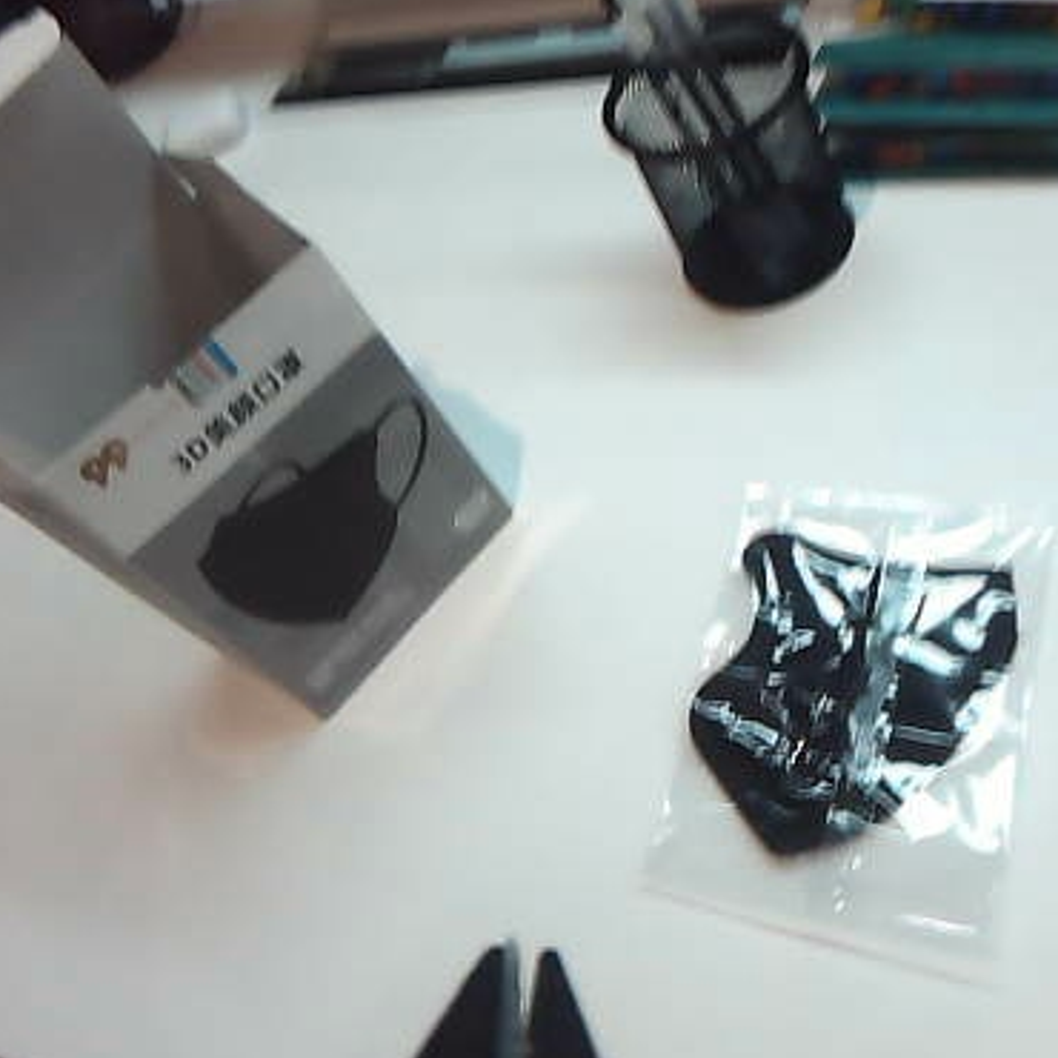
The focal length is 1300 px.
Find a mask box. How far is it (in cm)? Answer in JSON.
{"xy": [107, 335], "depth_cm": 49.2}
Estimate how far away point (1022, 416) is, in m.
0.506
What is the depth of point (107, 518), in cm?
43.9
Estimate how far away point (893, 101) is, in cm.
60.6
